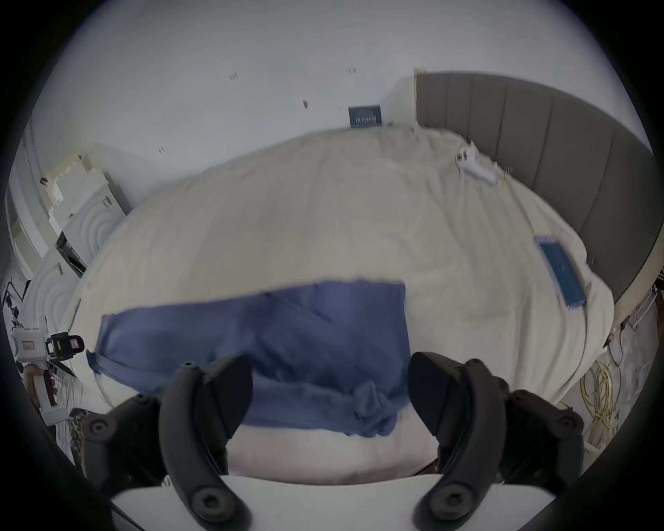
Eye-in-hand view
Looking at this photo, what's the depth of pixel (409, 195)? 0.349 m
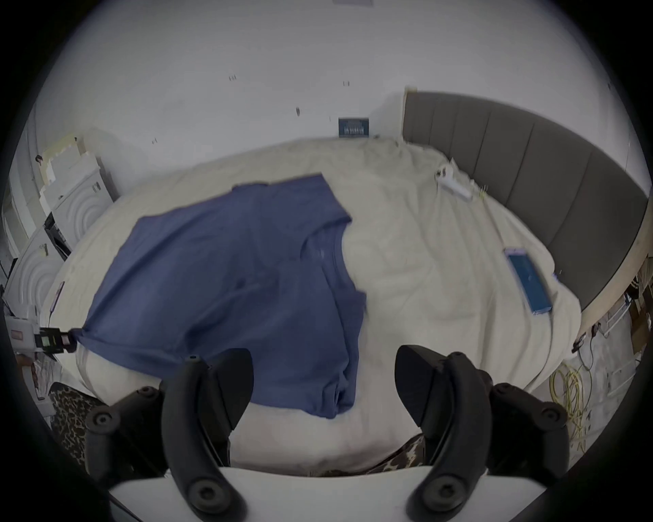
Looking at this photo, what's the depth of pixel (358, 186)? 0.439 m
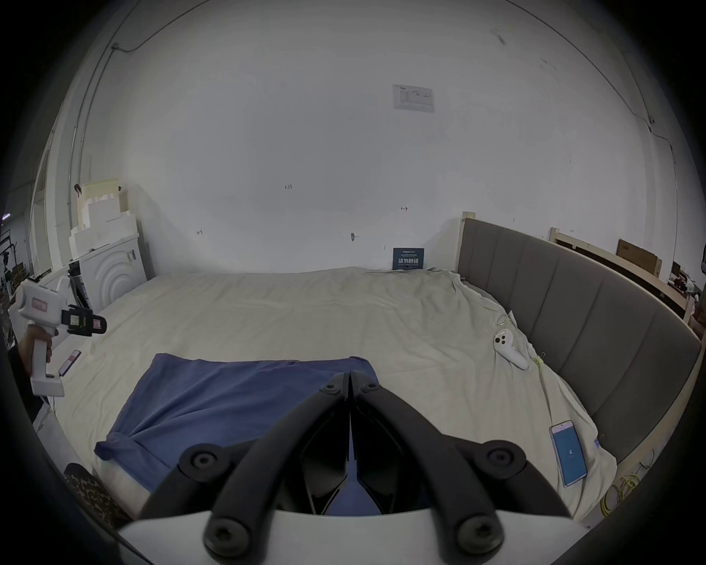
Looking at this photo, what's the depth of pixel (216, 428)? 0.286 m
